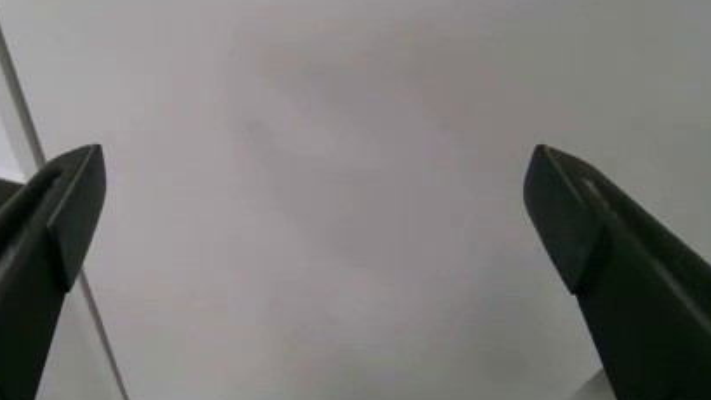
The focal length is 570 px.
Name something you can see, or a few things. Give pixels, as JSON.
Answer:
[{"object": "white door panel", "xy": [388, 141]}]

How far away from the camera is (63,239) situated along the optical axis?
0.312ft

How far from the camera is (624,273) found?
3.82 inches

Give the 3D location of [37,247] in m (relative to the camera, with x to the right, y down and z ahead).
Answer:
(-0.052, 0.008, 0.087)

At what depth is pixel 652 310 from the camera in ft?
0.295

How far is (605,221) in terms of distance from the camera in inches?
4.01

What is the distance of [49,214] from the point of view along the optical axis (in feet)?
0.304

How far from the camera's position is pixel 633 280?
0.095 metres

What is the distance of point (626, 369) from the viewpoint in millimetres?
97

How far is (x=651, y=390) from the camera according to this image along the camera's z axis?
3.56 inches
